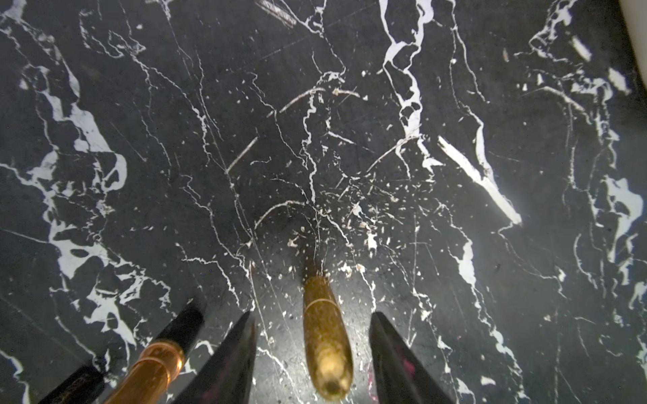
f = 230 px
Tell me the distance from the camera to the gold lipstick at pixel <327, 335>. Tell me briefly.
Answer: About 87 millimetres from the camera.
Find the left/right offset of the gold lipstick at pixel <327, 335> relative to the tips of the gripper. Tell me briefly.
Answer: Estimate: 4 millimetres to the right.
